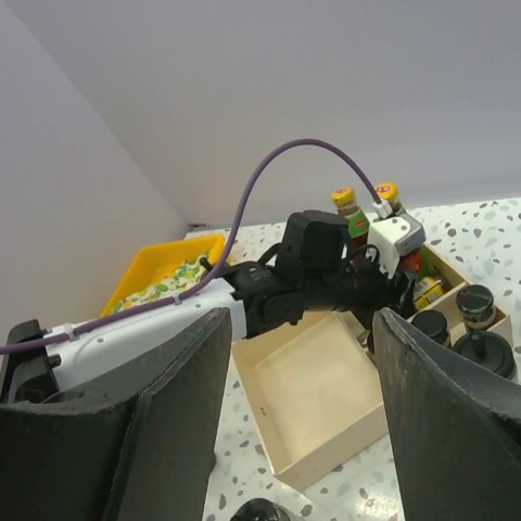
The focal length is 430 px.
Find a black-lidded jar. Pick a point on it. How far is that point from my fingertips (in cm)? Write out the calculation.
Where the fingertips would meet: pixel (299, 318), depth ~ 14.9 cm
Black-lidded jar: pixel (474, 299), depth ~ 49.0 cm
Forward = object depth - fingertip depth = 49.0 - 14.9 = 34.1 cm
Right of the fingertips ~ 19.8 cm
Down from the fingertips ~ 1.9 cm
Total distance = sqrt(forward**2 + right**2 + down**2) = sqrt(34.1**2 + 19.8**2 + 1.9**2) = 39.5 cm
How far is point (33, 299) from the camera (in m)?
0.786
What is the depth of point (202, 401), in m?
0.111
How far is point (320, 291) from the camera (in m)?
0.483
